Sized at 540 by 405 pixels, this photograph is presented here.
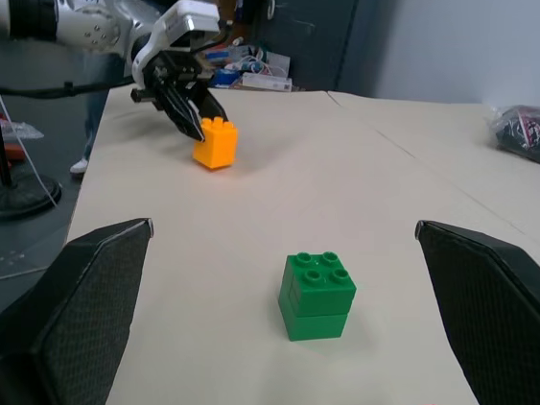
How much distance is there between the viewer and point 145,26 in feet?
1.294

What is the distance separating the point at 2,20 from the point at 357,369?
15.96 inches

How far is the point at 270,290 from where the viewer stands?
0.246 meters

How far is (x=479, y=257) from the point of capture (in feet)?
0.248

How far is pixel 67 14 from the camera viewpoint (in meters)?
0.358

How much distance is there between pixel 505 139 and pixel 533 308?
0.632 meters

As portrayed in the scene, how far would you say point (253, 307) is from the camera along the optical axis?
232mm

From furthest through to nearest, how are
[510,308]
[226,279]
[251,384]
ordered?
1. [226,279]
2. [251,384]
3. [510,308]

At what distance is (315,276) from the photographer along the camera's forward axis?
0.202 m

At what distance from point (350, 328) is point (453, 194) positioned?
26.1 centimetres

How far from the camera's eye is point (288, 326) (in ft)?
0.709

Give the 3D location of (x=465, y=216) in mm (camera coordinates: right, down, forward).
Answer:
(194, 14, 377)

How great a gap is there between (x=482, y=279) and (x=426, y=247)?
1.05 inches

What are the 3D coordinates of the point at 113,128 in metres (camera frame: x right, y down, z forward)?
(-0.186, -0.089, 0.446)

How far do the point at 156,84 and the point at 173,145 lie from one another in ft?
0.261

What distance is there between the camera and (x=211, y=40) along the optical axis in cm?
36.4

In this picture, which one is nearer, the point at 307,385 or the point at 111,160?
the point at 307,385

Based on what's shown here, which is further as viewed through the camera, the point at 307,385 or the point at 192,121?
the point at 192,121

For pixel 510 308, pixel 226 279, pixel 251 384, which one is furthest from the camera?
pixel 226 279

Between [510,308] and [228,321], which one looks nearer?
[510,308]

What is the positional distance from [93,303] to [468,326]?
0.074 m

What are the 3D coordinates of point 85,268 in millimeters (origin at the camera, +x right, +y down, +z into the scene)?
(-32, 12, 66)

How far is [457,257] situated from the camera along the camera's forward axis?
8.3 cm
